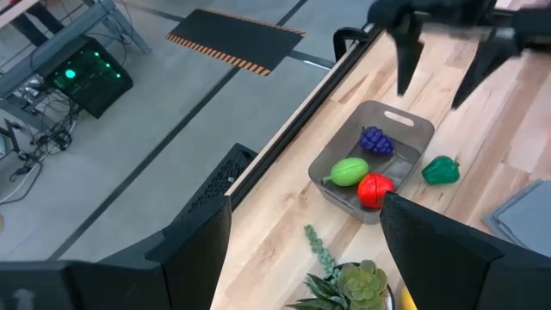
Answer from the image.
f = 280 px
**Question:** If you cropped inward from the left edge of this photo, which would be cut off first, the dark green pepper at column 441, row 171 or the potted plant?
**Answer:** the potted plant

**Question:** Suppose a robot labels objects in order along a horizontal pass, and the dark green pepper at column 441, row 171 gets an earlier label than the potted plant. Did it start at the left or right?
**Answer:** right

